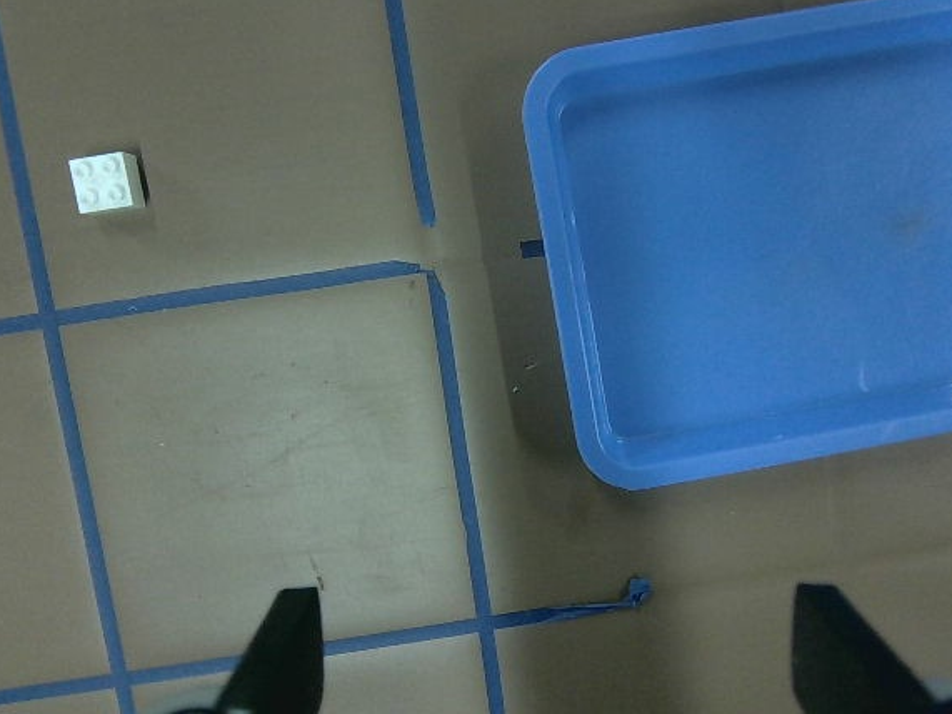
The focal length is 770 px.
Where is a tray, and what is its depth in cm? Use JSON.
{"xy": [789, 232], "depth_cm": 49.3}
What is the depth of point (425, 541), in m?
0.505
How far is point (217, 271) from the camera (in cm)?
48.3
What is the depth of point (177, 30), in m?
0.468
